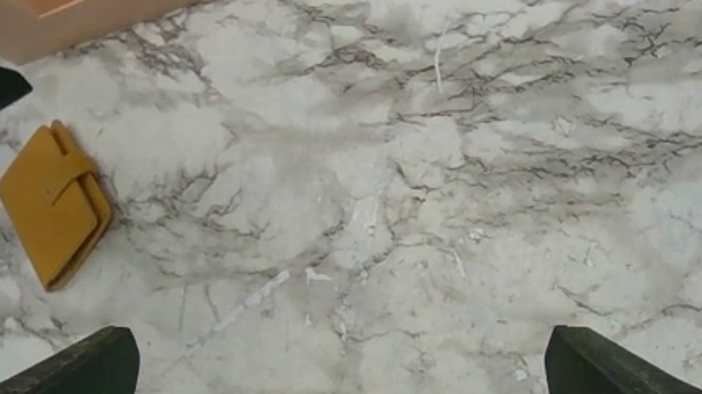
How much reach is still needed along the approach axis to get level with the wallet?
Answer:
27 cm
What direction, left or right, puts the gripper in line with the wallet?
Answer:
left
